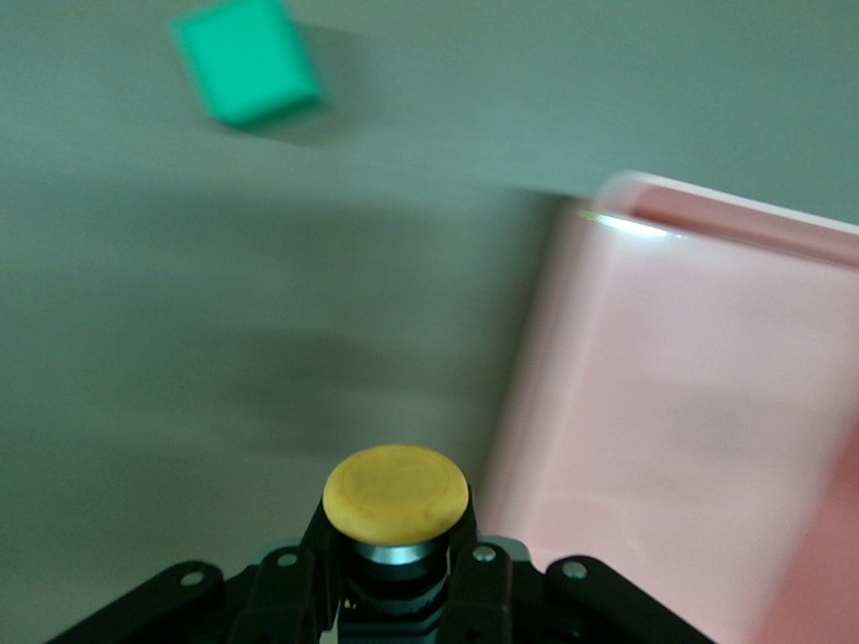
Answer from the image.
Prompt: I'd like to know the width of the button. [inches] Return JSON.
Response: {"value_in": 1.5}

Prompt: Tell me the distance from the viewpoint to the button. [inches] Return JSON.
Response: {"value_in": 5.1}

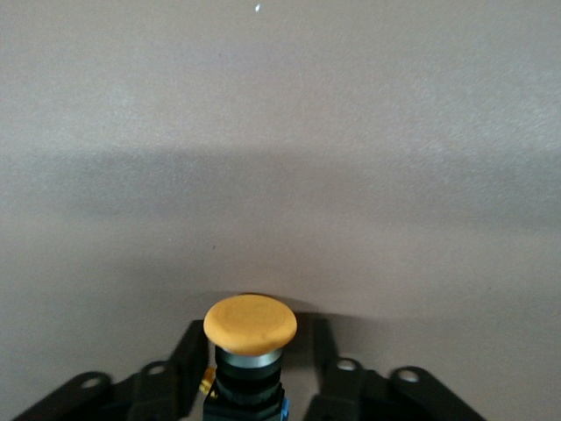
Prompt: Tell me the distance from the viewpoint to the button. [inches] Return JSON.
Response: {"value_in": 5.2}

